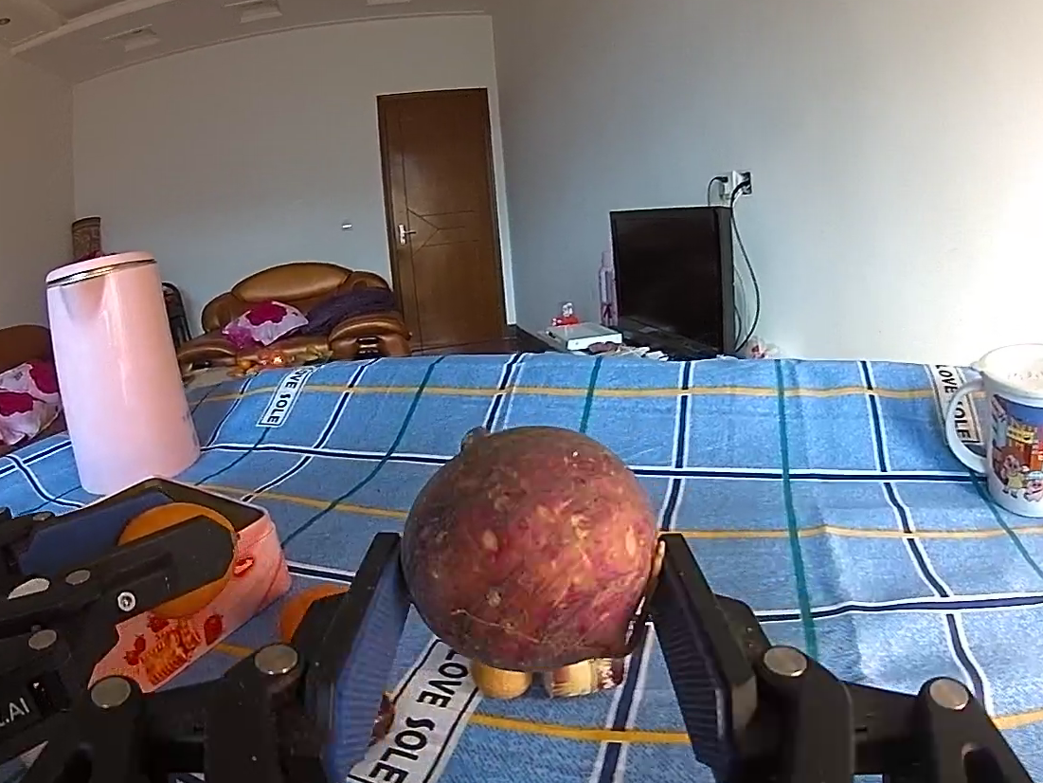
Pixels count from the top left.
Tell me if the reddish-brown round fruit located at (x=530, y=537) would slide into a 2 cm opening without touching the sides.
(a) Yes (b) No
b
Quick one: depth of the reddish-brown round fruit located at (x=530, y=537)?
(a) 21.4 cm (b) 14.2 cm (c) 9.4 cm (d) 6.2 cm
c
